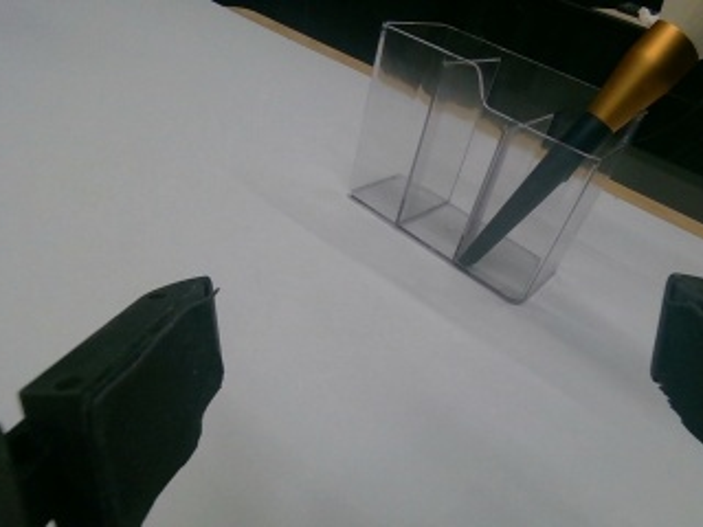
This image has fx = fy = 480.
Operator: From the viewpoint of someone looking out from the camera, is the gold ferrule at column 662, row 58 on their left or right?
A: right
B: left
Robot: A
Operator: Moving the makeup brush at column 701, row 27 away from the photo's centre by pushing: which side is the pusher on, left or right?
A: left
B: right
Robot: A
